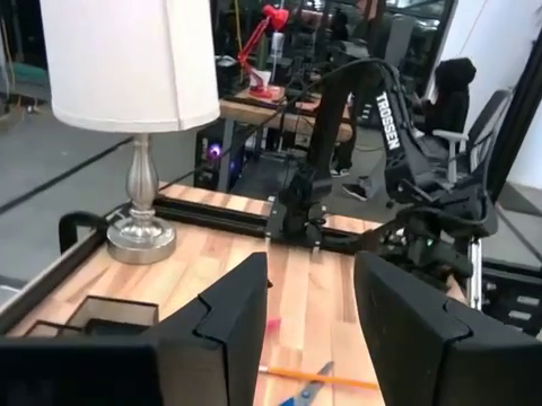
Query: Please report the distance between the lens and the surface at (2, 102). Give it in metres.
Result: That's 4.094 m.
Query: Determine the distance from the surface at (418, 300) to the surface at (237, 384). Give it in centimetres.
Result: Around 3.9 cm, point to point.
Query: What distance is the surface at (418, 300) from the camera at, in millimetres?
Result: 72 mm.
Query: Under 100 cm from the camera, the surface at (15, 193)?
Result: no
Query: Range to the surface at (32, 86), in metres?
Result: The depth is 4.692 m.
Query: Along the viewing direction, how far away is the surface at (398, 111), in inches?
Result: I'd say 23.4 in.
